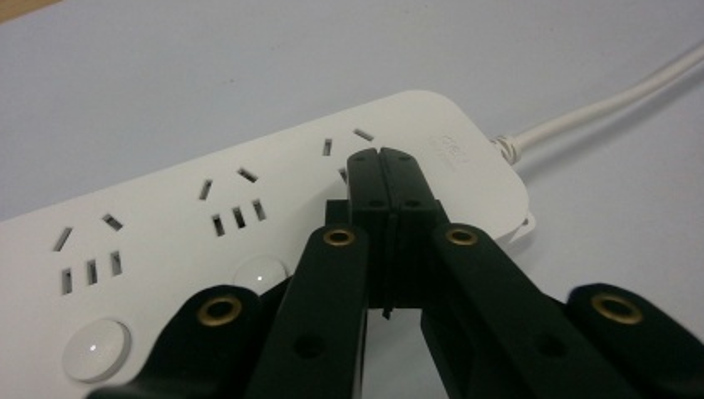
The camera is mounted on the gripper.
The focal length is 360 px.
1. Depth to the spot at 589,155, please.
Approximately 16.3cm.
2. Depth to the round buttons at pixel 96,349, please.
Approximately 8.8cm.
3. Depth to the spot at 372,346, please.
Approximately 11.9cm.
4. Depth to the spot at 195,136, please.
Approximately 16.8cm.
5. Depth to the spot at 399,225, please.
Approximately 8.0cm.
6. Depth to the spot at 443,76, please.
Approximately 19.3cm.
